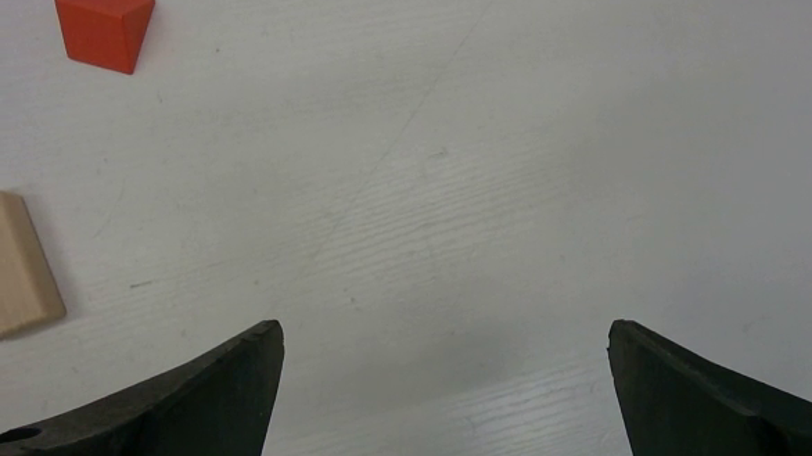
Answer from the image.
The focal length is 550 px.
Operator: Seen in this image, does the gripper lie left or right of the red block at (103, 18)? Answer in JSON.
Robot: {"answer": "right"}
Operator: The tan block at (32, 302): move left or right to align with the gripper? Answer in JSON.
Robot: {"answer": "right"}
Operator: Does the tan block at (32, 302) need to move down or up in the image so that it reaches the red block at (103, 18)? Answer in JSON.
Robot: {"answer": "up"}
